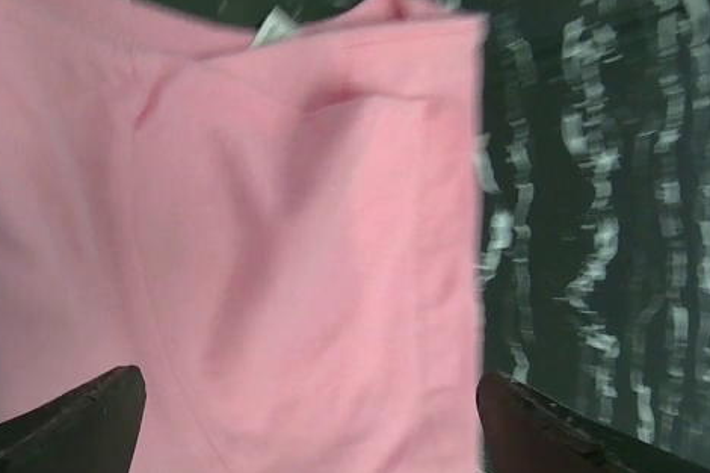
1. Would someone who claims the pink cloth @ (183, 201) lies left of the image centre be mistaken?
no
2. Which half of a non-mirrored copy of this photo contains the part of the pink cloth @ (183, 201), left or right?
left
